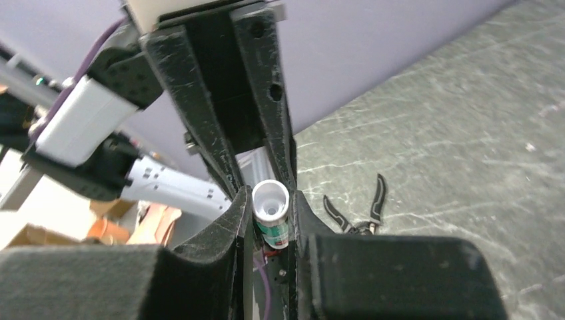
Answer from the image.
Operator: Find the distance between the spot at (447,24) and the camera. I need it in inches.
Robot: 26.1 in
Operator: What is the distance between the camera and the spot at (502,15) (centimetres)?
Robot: 63.4 cm
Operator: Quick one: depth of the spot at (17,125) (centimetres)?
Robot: 107.9 cm
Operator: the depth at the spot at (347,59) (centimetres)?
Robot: 68.6 cm
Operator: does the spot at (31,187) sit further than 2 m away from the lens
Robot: No
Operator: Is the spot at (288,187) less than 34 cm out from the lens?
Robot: Yes
